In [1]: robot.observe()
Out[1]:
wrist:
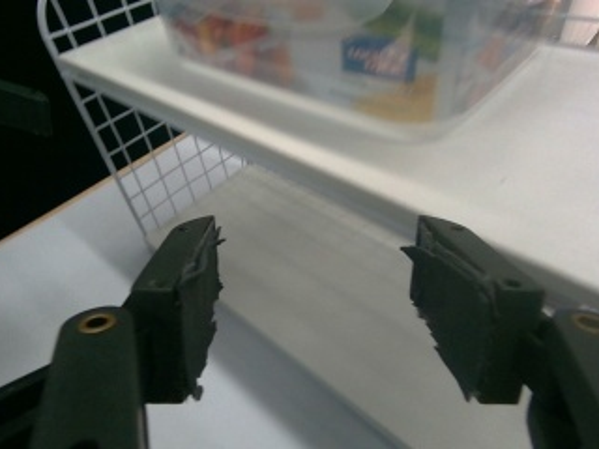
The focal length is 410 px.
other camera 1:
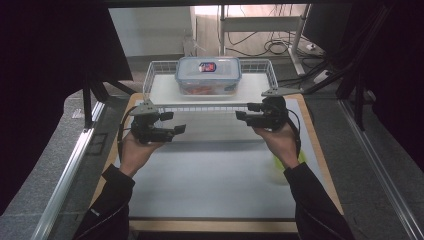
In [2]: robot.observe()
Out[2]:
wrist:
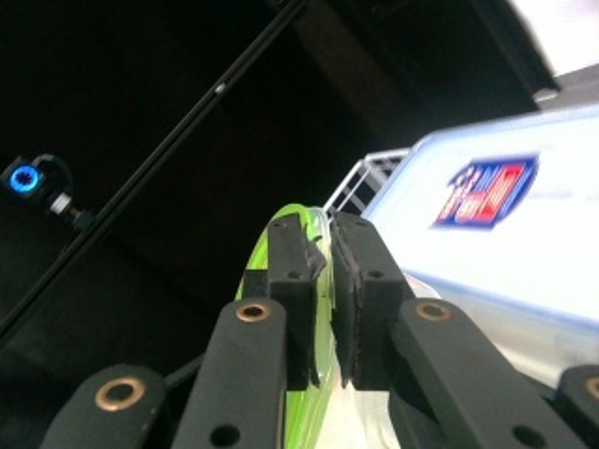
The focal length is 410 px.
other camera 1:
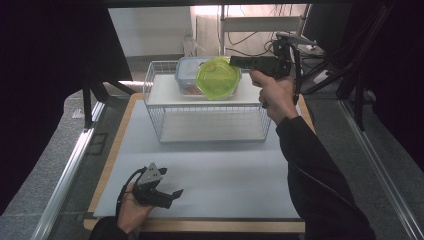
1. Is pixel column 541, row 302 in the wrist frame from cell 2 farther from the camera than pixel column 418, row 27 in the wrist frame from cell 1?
yes
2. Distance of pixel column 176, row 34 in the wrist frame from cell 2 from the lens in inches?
approx. 43.7 inches
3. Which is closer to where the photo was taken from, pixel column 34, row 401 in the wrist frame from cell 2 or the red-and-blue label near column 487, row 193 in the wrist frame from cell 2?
the red-and-blue label near column 487, row 193 in the wrist frame from cell 2
